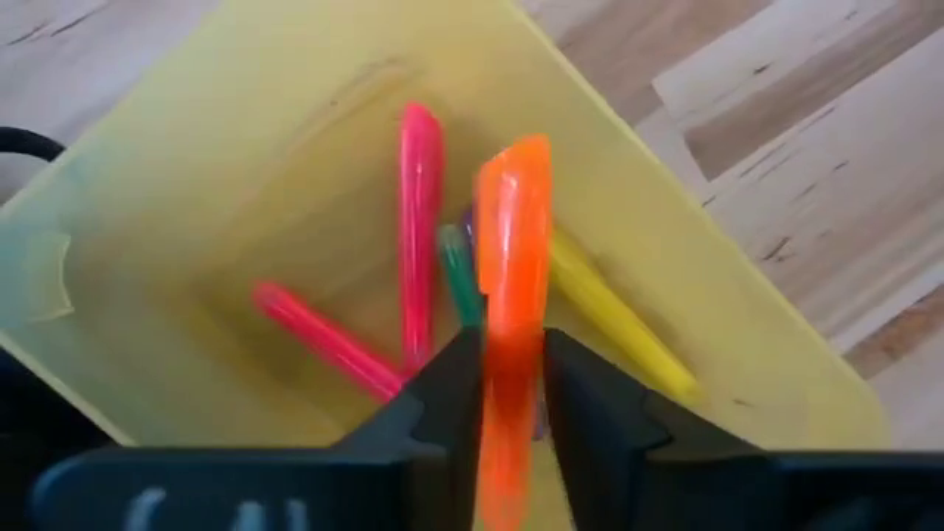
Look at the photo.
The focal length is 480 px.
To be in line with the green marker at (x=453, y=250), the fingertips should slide 18 millimeters left.
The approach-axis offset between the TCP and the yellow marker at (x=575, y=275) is 66 millimeters.
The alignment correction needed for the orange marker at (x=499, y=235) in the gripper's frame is 5 millimeters left and 29 millimeters up.
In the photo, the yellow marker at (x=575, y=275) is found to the right of the gripper.
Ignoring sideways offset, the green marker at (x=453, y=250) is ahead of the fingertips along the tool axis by 61 millimeters.
